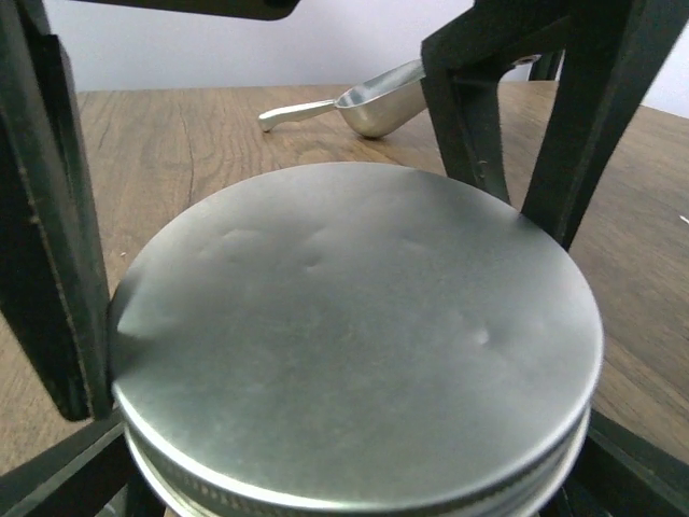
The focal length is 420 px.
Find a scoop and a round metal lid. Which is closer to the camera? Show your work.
Scoop: at (379, 105), depth: about 31.9 cm
Round metal lid: at (342, 338), depth: about 6.3 cm
Depths: 6.3 < 31.9
Closer: round metal lid
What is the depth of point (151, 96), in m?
0.437
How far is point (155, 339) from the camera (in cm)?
6.1
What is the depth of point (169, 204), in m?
0.240
